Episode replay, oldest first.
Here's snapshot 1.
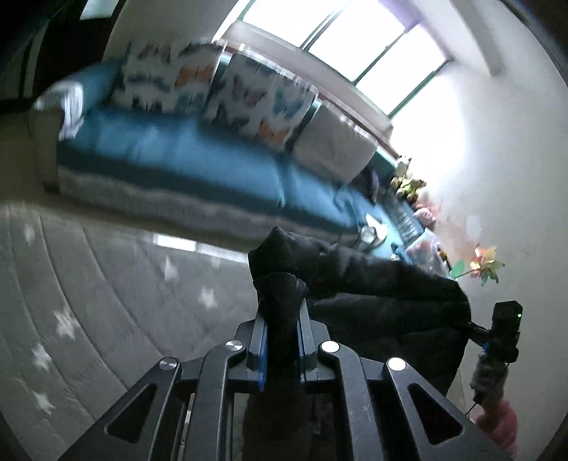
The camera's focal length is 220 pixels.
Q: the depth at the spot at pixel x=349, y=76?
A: 2.06 m
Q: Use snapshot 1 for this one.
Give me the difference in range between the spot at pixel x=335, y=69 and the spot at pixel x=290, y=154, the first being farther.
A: 0.37 m
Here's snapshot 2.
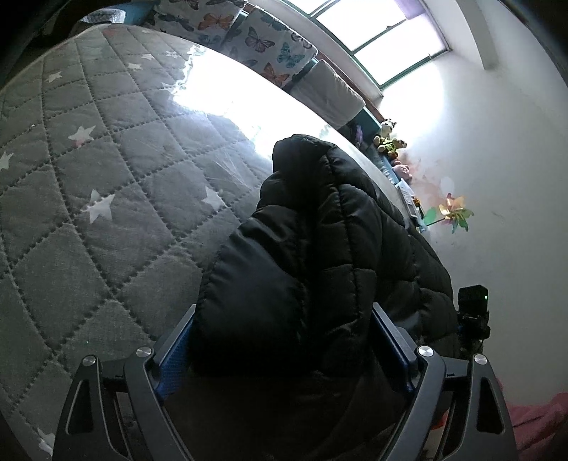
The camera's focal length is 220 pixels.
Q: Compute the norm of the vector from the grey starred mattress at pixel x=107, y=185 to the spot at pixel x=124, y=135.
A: 0.06 m
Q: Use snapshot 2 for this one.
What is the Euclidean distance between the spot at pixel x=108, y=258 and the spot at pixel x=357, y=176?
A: 0.17 m
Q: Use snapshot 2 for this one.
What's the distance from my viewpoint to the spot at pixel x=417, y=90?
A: 2.19 m
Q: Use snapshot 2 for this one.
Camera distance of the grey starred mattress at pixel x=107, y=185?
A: 0.12 m
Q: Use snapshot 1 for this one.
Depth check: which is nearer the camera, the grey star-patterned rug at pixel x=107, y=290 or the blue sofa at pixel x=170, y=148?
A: the grey star-patterned rug
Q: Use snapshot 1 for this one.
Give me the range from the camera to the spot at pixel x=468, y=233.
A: 1.60 m
